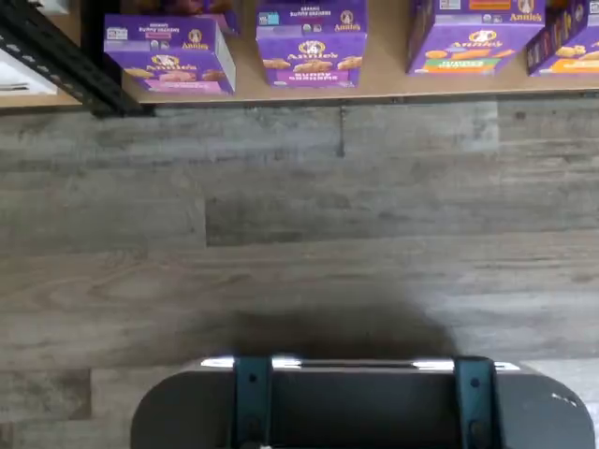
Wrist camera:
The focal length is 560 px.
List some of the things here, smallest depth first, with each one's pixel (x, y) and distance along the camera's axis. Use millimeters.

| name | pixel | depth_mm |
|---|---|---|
| purple cracker box | [191, 55] | 717 |
| purple cracker box | [309, 43] | 720 |
| purple cracker box | [447, 36] | 737 |
| purple cracker box | [568, 44] | 751 |
| white box | [16, 78] | 811 |

